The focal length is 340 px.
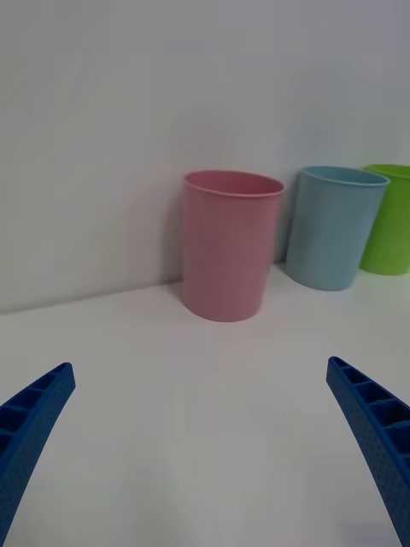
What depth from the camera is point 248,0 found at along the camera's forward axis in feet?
1.67

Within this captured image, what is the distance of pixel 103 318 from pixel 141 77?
1.241 feet

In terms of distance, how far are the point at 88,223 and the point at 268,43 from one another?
422 mm

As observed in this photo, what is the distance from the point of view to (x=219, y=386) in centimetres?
44.2

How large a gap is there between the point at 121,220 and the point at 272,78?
0.36 m

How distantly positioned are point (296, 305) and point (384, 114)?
0.47 meters

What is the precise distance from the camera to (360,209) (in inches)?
23.90

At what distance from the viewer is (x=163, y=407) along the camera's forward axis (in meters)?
0.41

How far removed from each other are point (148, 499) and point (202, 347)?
23.3cm

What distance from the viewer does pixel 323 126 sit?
674 mm

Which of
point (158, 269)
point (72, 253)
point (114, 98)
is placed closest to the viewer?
point (114, 98)

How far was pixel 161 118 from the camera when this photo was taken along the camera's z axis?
530 millimetres

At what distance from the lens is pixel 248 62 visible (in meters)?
0.55

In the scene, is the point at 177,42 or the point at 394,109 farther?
the point at 394,109

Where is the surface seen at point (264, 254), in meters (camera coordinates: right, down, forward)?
(0.098, -0.034, 0.541)

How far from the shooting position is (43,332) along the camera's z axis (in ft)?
1.72

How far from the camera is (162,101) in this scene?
51.9 cm

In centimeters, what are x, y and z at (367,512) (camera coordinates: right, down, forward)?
(15.1, 21.8, 30.6)

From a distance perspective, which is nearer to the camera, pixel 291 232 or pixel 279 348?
pixel 279 348

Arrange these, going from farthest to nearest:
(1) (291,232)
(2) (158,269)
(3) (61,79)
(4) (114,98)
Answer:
(1) (291,232) > (2) (158,269) > (4) (114,98) > (3) (61,79)

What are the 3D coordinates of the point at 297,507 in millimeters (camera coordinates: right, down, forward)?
(87, 215, 308)

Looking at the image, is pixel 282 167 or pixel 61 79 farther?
pixel 282 167

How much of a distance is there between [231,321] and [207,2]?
19.21 inches
